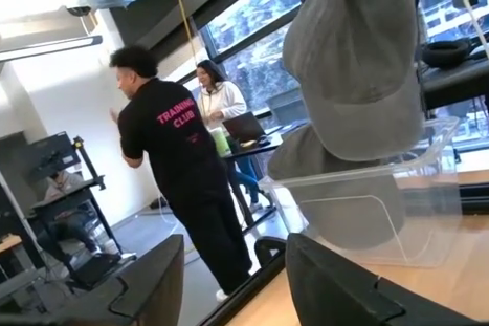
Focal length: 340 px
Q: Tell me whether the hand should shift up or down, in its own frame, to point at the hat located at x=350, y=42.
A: up
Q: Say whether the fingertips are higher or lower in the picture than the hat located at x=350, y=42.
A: lower
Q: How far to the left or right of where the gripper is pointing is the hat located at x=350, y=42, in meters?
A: right: 0.158 m
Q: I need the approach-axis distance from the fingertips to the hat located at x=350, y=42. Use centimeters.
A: about 32.6 cm
